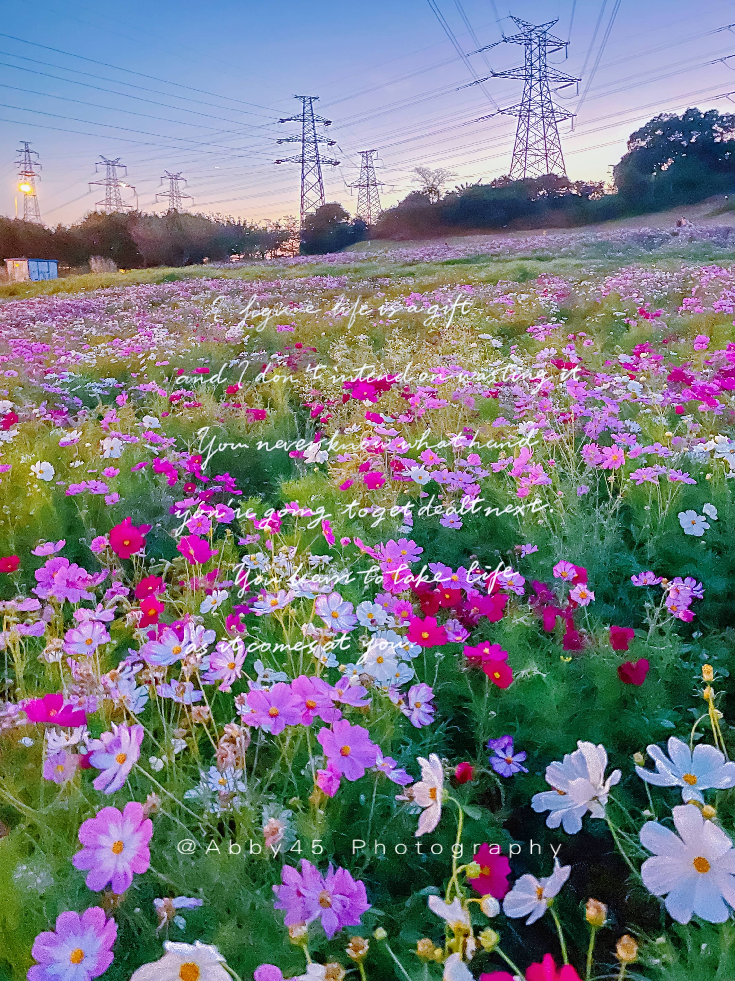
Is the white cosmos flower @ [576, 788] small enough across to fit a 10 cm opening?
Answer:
yep
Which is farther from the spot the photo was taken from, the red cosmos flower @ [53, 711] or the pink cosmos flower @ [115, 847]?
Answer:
the red cosmos flower
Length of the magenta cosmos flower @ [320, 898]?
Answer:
7.6 cm
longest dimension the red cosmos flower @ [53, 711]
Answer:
6.4 cm
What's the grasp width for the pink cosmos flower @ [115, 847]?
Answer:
7.4 cm
